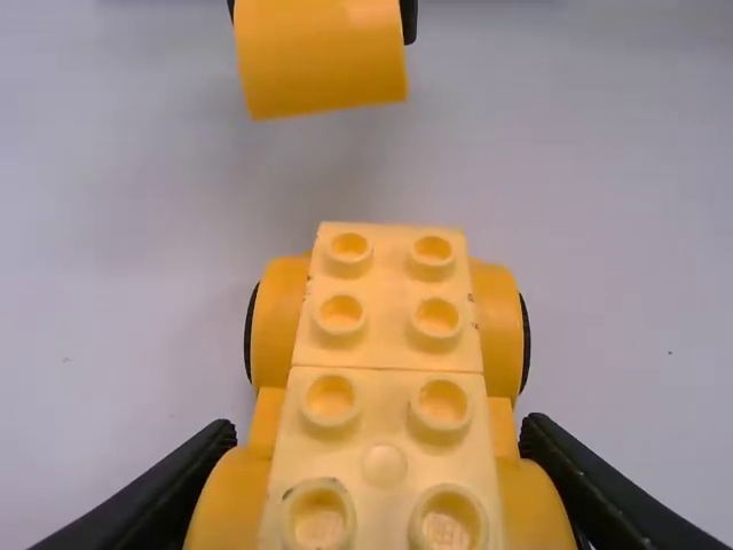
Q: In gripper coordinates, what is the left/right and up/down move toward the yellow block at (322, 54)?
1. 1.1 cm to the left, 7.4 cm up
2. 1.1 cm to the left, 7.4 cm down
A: 1
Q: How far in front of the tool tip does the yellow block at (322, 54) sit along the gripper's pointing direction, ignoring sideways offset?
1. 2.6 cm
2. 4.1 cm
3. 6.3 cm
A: 1
